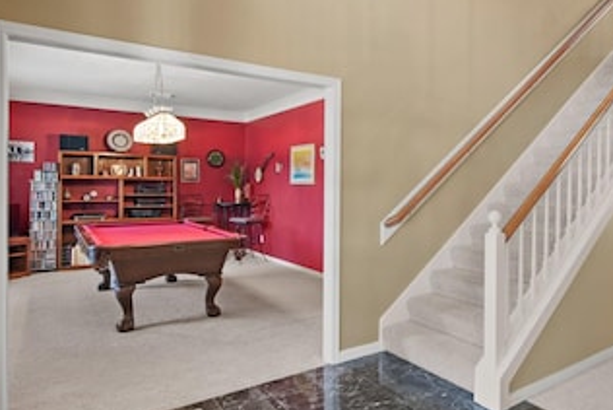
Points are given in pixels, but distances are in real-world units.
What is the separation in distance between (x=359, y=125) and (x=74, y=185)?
6338 millimetres

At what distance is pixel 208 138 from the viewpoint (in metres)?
9.28

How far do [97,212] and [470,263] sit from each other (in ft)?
21.9

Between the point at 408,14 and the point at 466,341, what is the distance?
2.58 metres

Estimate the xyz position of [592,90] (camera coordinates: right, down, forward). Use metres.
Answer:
(3.33, -1.33, 5.02)

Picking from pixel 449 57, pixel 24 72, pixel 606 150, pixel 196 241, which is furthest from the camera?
pixel 24 72

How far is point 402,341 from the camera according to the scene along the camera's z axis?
3.50 m

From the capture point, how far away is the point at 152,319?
488 centimetres

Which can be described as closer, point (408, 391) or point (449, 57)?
point (408, 391)

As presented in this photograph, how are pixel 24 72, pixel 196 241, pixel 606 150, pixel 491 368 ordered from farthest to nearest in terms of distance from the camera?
pixel 24 72
pixel 196 241
pixel 606 150
pixel 491 368

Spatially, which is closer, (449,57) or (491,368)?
(491,368)

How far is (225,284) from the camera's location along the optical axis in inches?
256

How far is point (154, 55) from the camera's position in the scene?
290 cm

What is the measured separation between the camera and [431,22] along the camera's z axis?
3.87 metres

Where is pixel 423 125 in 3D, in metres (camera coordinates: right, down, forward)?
(1.01, -0.67, 3.86)

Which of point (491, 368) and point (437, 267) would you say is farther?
point (437, 267)

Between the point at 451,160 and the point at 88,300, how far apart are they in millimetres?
4307

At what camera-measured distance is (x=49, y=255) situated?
784cm

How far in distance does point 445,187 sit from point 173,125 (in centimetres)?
347

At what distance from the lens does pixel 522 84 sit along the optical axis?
171 inches

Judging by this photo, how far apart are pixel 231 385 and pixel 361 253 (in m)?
1.25

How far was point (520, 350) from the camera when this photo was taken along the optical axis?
2720mm

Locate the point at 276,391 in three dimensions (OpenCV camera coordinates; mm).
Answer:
(-156, 1178, 3152)
